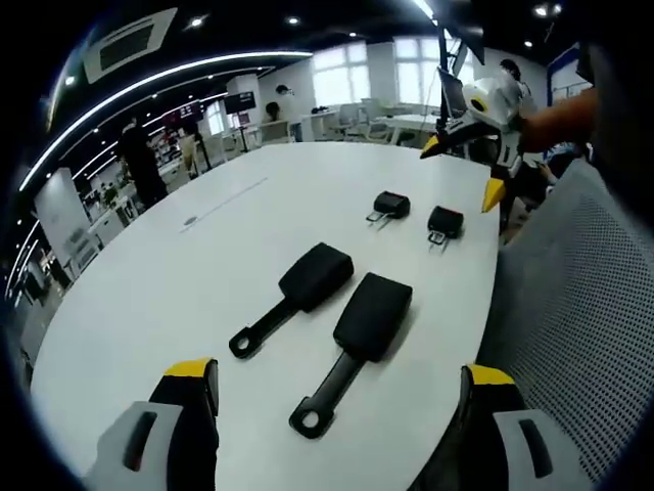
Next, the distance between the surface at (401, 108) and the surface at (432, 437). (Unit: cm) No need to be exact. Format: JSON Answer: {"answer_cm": 424}
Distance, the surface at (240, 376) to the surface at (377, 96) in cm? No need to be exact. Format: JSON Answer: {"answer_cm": 451}
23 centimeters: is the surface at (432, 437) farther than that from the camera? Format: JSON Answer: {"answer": false}
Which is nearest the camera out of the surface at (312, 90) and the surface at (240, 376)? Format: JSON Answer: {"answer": "surface at (240, 376)"}
